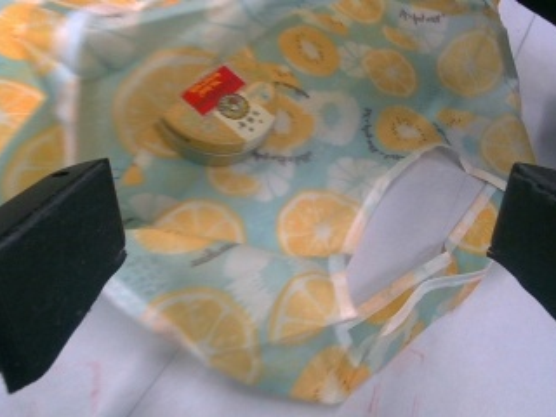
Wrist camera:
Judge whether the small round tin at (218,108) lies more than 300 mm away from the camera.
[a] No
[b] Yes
[a] No
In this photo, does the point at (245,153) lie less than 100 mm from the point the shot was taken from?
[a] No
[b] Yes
[a] No
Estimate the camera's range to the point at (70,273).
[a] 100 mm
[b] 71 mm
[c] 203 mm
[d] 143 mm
[b] 71 mm
